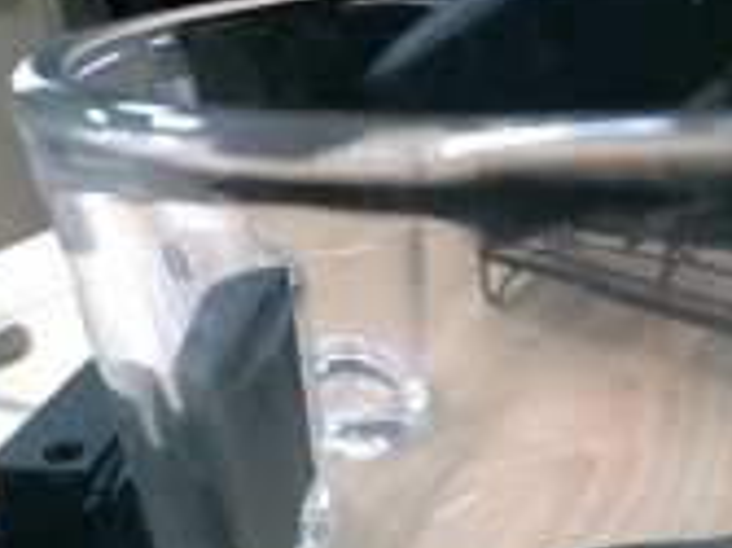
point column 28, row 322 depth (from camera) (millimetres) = 463
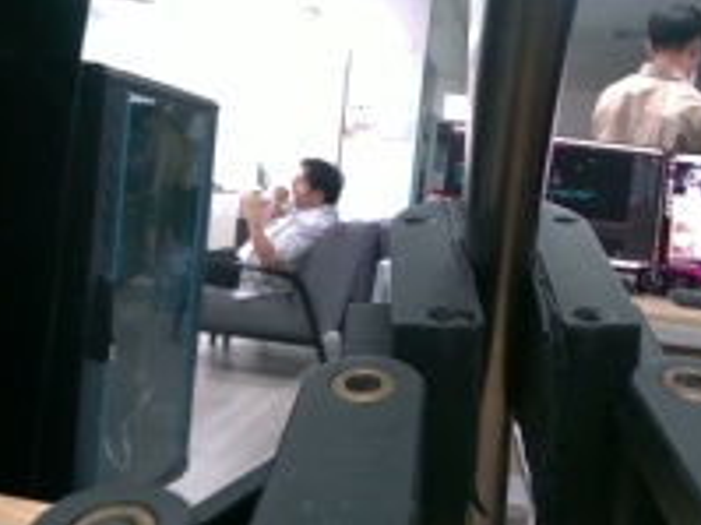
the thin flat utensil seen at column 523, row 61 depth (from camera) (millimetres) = 73
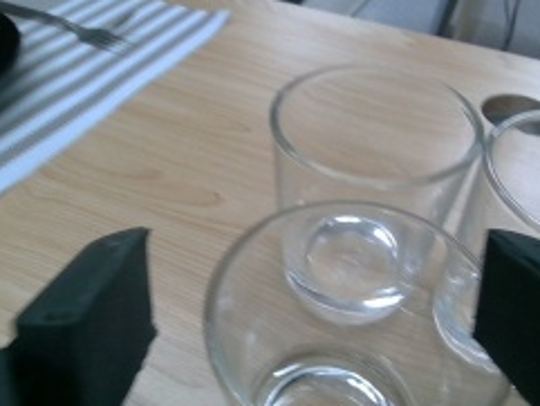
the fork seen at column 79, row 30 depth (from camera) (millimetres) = 405
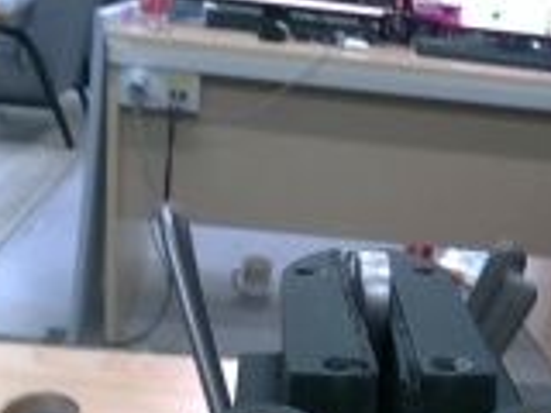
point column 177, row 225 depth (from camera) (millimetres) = 279
